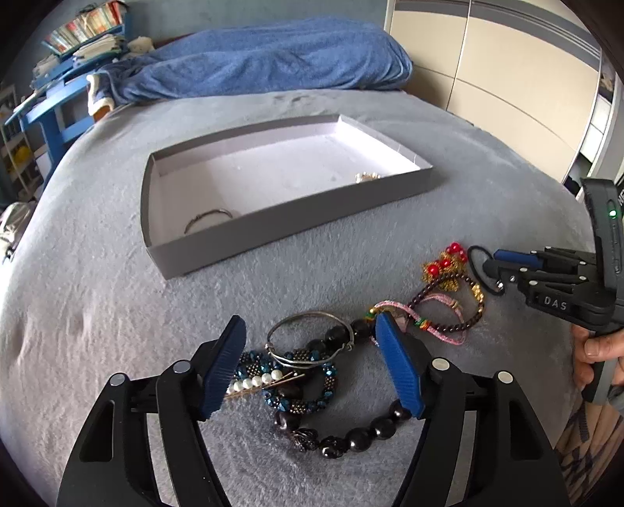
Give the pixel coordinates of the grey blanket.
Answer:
[98,303]

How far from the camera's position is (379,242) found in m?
0.20

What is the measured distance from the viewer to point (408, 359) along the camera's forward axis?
76mm

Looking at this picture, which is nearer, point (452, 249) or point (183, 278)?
point (183, 278)

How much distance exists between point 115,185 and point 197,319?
27.3 centimetres

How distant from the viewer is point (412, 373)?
7.0 cm

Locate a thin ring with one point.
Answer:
(209, 220)

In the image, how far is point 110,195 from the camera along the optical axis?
0.23 m

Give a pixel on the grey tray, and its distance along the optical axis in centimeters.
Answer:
(288,218), 18.1 centimeters

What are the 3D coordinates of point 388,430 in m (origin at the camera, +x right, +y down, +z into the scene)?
(0.040, 0.090, 0.097)

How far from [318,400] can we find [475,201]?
1.040ft

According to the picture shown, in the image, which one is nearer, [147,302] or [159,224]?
[147,302]

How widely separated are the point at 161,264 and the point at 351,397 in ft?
0.49

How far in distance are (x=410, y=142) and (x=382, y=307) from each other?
383mm

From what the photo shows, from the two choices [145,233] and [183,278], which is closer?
[145,233]

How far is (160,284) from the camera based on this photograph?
0.516ft

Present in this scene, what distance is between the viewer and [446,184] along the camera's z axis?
295 mm

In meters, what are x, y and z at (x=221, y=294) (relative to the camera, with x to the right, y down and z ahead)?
(-0.063, 0.026, 0.158)

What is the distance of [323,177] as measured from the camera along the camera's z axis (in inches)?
10.40

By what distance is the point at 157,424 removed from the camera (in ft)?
0.30
